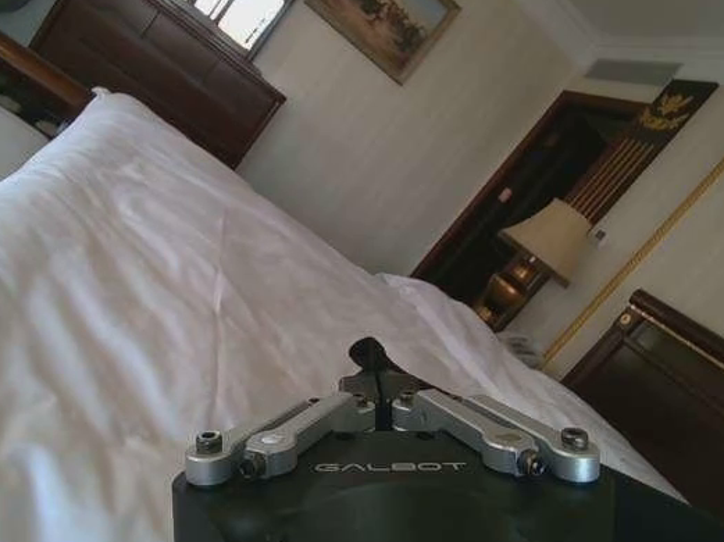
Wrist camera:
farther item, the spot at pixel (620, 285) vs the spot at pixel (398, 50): the spot at pixel (398, 50)
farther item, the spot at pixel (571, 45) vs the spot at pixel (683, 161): the spot at pixel (571, 45)
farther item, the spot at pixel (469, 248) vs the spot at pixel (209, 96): the spot at pixel (469, 248)
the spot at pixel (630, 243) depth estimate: 2.66 metres
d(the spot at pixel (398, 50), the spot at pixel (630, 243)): 1.84 metres
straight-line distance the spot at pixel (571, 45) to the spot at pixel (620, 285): 2.00 metres
